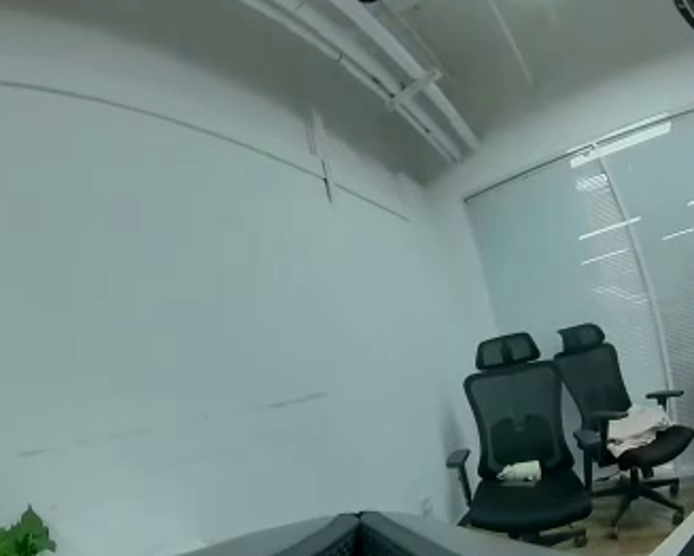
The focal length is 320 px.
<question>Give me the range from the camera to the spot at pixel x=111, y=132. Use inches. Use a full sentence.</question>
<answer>The distance from the camera to the spot at pixel x=111, y=132 is 35.6 inches.</answer>
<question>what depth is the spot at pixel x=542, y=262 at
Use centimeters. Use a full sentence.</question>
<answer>Measured from the camera, the spot at pixel x=542, y=262 is 206.4 centimeters away.</answer>
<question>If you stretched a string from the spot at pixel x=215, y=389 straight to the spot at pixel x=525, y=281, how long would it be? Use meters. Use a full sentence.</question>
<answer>The direct distance between the spot at pixel x=215, y=389 and the spot at pixel x=525, y=281 works out to 2.097 meters.</answer>
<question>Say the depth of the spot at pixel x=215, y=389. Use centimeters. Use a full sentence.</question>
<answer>The estimated depth of the spot at pixel x=215, y=389 from the camera is 84.8 centimeters.</answer>
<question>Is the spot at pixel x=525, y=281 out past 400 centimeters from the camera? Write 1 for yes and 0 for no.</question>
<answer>0</answer>
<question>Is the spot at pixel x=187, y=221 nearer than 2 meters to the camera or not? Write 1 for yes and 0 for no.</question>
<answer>1</answer>
